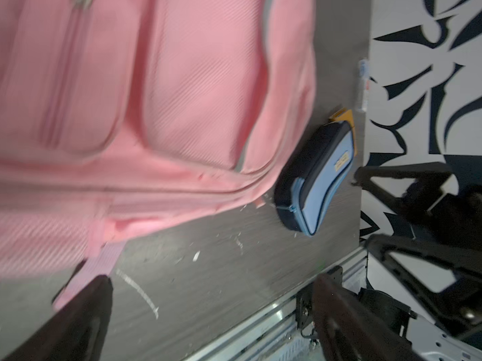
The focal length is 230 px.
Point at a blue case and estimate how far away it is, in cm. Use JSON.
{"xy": [315, 183], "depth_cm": 38.0}
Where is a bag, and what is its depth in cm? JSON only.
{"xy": [87, 88], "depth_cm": 13.5}
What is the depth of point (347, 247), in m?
0.607
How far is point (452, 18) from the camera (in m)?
0.565
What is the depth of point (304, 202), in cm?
35.6
